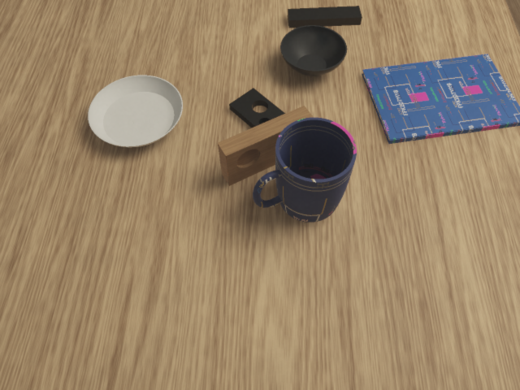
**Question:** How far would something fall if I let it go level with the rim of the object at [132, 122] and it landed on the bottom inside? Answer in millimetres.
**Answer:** 20 mm

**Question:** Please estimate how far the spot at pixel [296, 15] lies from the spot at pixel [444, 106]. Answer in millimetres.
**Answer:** 301 mm

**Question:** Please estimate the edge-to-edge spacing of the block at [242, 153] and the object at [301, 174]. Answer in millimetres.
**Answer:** 20 mm

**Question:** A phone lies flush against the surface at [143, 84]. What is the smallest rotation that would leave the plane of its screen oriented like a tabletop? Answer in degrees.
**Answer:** 50°

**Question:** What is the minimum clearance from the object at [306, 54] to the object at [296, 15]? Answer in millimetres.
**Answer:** 51 mm

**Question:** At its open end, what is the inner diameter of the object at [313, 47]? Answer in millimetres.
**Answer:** 101 mm

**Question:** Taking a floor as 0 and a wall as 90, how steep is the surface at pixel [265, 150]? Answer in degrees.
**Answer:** 90°

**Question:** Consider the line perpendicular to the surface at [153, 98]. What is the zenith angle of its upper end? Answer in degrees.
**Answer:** 0°

